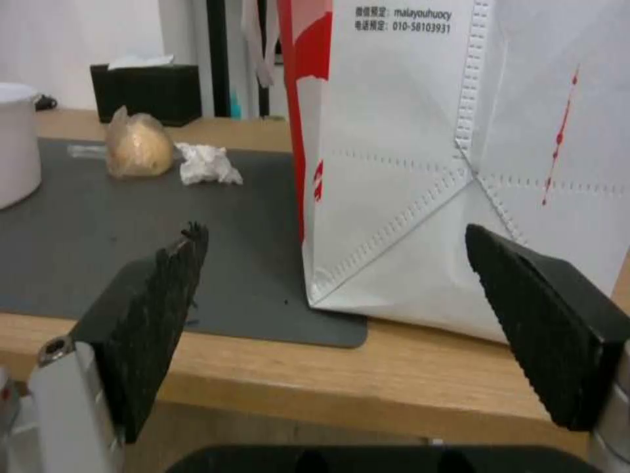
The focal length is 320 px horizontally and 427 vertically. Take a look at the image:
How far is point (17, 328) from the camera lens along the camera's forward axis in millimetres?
240

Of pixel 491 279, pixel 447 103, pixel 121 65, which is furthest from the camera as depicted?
pixel 121 65

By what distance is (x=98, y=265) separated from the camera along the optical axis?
0.302 meters

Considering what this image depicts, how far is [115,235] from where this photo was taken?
13.60 inches

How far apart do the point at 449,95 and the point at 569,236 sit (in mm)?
98

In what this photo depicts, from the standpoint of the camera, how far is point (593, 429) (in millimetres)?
77

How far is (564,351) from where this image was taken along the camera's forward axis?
8.0 cm

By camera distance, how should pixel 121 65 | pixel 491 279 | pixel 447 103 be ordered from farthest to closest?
pixel 121 65
pixel 447 103
pixel 491 279

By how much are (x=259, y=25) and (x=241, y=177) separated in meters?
0.181

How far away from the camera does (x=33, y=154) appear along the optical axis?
1.357ft

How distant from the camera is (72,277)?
0.287 meters

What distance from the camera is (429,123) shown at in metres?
0.200

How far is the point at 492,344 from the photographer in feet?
0.775

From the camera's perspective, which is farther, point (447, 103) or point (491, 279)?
point (447, 103)

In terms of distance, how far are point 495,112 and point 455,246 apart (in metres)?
0.066

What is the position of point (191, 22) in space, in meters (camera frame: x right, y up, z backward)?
(-0.385, 0.488, -0.977)

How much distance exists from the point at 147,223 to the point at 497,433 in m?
0.364

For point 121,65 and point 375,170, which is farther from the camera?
point 121,65

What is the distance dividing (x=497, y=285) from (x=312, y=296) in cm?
16.1

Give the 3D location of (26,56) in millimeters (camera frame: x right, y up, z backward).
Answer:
(-802, 367, -877)

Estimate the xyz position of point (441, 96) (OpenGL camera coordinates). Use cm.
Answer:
(7.6, 6.3, -19.5)

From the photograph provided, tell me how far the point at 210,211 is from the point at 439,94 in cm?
29.4

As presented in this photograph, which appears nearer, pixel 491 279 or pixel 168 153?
pixel 491 279
